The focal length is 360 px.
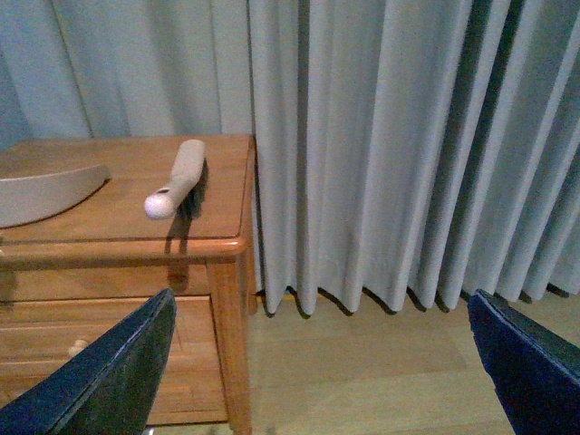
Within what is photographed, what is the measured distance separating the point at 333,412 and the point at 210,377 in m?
0.302

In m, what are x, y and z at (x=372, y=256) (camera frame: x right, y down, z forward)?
(0.221, 0.091, 0.964)

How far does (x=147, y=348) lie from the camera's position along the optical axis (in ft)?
0.277

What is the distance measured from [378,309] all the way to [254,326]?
350 mm

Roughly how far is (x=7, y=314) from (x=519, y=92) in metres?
0.969

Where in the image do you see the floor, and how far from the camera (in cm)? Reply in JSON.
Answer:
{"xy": [363, 371], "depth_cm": 83.4}

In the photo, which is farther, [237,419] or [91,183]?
[237,419]

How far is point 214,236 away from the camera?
433mm

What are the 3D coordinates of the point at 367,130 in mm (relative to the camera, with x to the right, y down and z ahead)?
(163, -195, 763)

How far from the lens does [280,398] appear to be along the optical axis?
0.765 meters

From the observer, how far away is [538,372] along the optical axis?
0.075 metres

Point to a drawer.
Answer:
(100, 331)

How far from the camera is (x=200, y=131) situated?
0.771m

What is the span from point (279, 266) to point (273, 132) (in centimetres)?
35.5

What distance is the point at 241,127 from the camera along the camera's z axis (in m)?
0.746

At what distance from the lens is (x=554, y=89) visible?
68.5 centimetres

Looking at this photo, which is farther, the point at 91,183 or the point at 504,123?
the point at 504,123

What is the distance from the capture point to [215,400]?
61.5 cm
